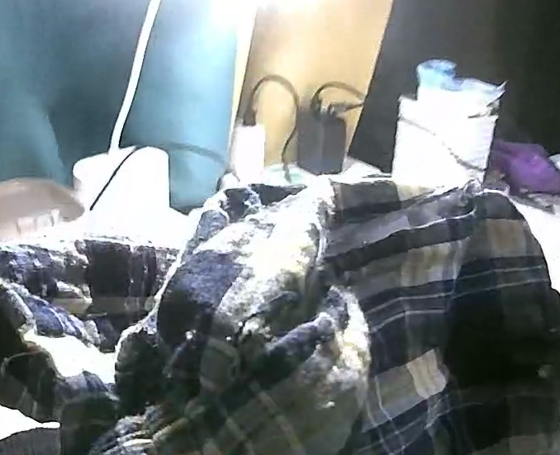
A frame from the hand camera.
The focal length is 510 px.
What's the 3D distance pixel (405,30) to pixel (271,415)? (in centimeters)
approximately 60.7 cm
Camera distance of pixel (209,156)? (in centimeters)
approximately 48.3 cm
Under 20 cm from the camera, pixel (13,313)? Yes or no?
yes
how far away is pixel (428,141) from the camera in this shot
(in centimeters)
approximately 59.0 cm
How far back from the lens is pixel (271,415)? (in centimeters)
approximately 7.2 cm
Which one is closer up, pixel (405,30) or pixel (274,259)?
pixel (274,259)
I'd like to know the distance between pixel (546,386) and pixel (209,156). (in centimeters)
approximately 38.1 cm
